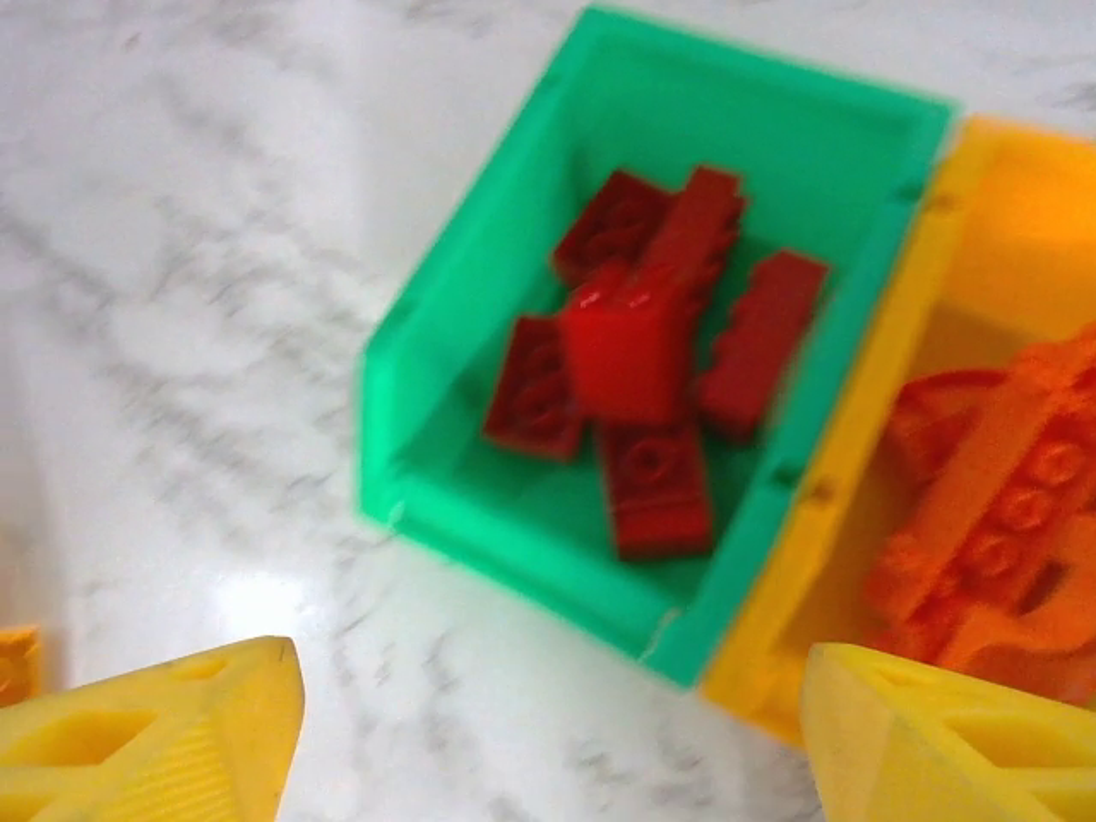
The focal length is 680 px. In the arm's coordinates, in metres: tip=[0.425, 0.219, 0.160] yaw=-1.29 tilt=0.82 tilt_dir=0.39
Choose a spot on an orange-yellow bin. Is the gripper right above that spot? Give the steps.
Orange-yellow bin: at (855, 565)
Where the gripper would land: (606, 683)
Gap right in the image ≈ 0.084 m
Gap up in the image ≈ 0.036 m
Image right, in the arm's axes = (cos(yaw), sin(yaw)) = (cos(-1.29), sin(-1.29)) = (0.277, -0.961)
Image up, in the arm's axes = (-sin(yaw), cos(yaw)) = (0.961, 0.277)
Move = gap right × image right + gap up × image up = 0.084 × (0.277, -0.961) + 0.036 × (0.961, 0.277) = (0.058, -0.071) m
New position = tip + move = (0.425, 0.219) + (0.058, -0.071) = (0.483, 0.148) m
Length of the move = √(0.058² + (-0.071)²) = 0.092 m
Lined up (within 0.02 m)? 0.092 ≥ 0.02, so no
